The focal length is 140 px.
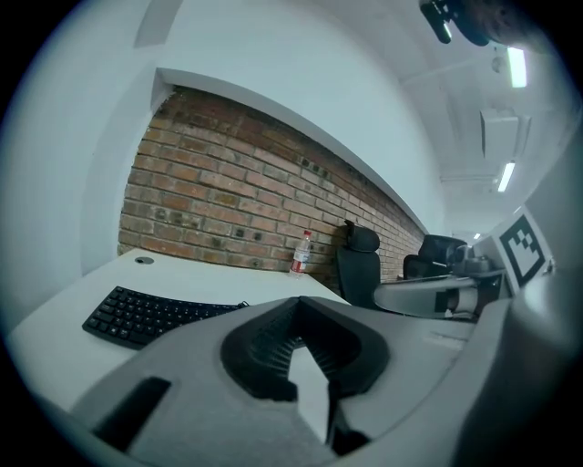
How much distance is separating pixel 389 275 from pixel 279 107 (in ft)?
5.701

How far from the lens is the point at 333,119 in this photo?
0.545 metres

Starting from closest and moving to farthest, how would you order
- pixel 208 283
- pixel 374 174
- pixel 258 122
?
pixel 208 283
pixel 258 122
pixel 374 174

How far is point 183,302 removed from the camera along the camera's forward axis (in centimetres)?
21.4

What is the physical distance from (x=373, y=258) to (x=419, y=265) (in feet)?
1.191

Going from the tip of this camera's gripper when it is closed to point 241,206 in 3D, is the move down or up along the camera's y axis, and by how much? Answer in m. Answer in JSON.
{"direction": "up", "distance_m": 0.167}

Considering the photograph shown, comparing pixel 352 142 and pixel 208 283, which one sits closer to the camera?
pixel 208 283

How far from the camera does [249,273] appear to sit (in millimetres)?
571

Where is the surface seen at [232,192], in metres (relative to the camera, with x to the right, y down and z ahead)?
(-0.263, -0.170, 0.548)

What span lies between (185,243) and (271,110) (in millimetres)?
681

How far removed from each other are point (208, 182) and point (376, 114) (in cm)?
111.3

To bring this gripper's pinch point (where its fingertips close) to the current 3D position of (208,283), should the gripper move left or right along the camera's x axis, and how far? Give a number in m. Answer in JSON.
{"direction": "left", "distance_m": 0.286}

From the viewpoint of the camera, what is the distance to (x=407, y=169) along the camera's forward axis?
964 millimetres

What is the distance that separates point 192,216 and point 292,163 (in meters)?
0.528

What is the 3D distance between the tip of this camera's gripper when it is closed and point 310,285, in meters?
0.544

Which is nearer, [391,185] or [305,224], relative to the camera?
[305,224]

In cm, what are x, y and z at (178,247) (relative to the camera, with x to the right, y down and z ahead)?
(-47.8, 6.2, 46.7)

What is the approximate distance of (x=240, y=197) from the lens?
56.6 centimetres

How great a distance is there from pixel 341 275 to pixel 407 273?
2.207 feet

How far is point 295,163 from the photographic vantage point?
66.7 cm

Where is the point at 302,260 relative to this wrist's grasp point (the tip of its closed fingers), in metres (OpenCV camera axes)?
(0.033, 0.076, 0.521)

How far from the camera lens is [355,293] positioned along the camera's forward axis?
63.5cm

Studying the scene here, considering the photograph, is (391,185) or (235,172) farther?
(391,185)

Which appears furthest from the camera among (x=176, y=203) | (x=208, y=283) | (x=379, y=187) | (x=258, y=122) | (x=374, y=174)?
(x=379, y=187)

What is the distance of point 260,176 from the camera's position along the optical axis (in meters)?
0.594

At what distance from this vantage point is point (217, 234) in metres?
0.537

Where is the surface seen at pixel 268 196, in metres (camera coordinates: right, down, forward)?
(-0.121, -0.168, 0.622)
